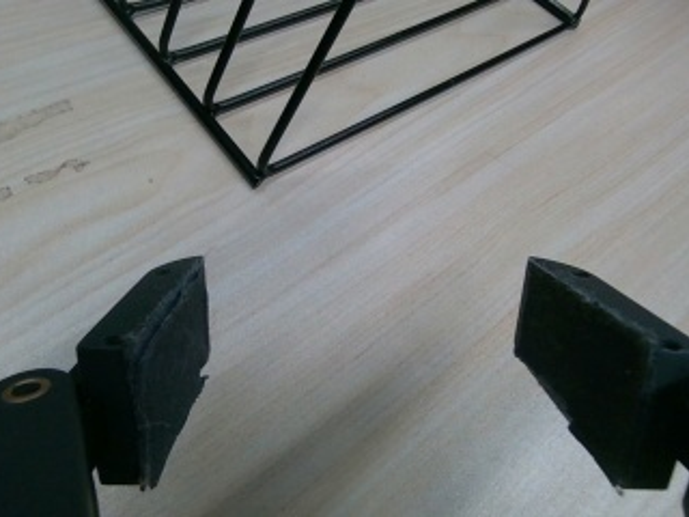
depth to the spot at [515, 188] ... 17.8 cm
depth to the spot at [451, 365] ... 14.0 cm
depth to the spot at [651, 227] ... 18.1 cm
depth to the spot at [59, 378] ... 6.6 cm
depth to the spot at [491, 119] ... 19.4 cm
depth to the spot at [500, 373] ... 14.1 cm
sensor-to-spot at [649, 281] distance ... 16.9 cm
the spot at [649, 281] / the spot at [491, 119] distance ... 8.4 cm
